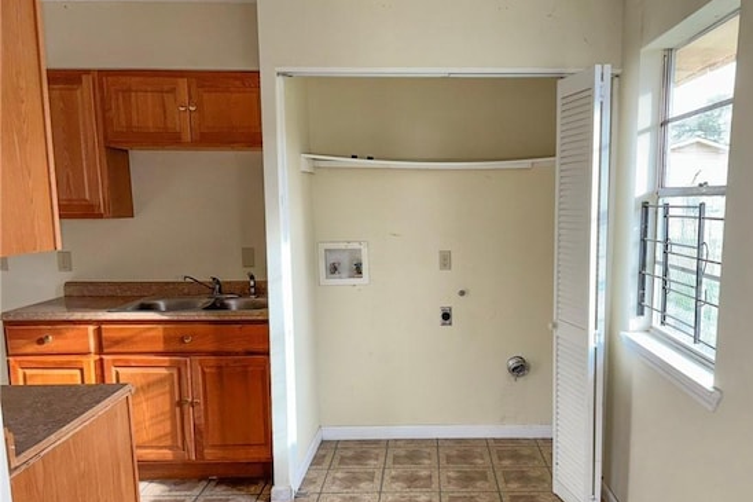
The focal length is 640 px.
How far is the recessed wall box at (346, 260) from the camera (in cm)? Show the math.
Edge pixels: (319, 263), (368, 263)
Actual size ≈ 28.1 cm
Apparent size = 368 - 319 = 49 px
Depth = focal length * actual size / apparent size = 640 * 28.1 / 49 = 367.0 cm
